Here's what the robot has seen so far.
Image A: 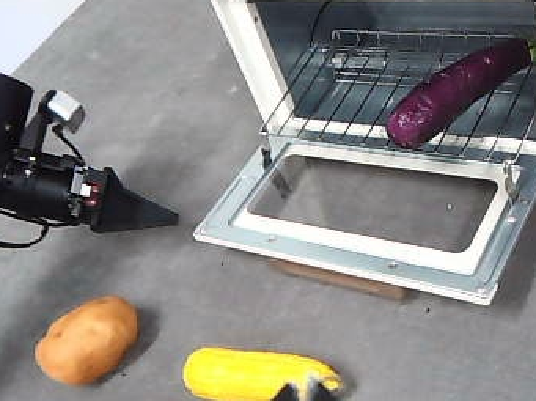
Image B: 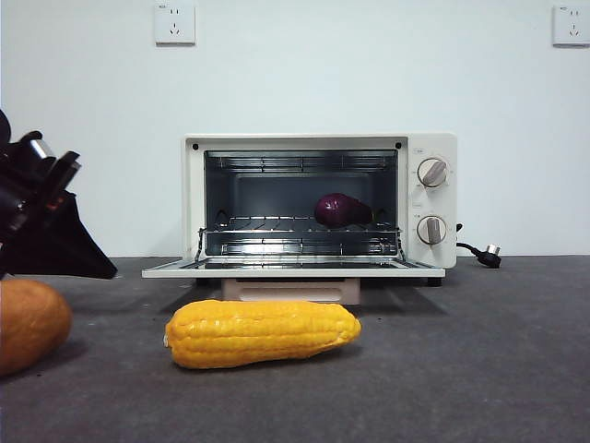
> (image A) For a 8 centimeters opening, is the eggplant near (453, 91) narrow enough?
yep
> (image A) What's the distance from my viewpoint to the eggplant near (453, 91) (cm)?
approximately 57.4 centimeters
